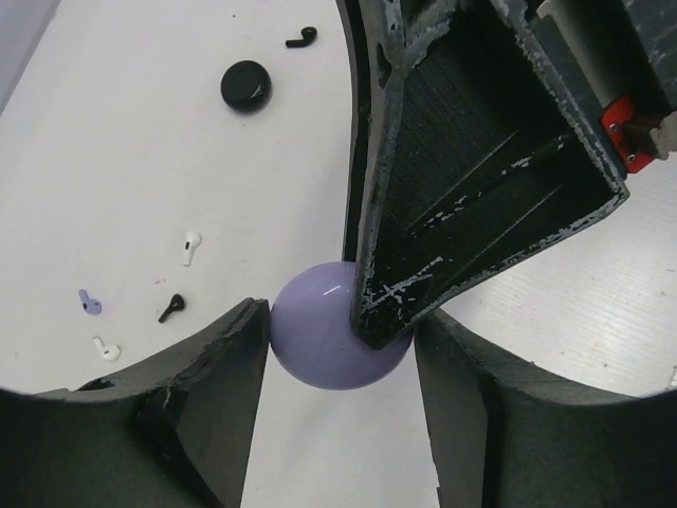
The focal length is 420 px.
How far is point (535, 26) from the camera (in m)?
0.08
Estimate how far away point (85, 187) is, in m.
0.43
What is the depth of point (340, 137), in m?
0.37
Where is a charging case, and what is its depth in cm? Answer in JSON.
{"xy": [323, 343], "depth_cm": 13.2}
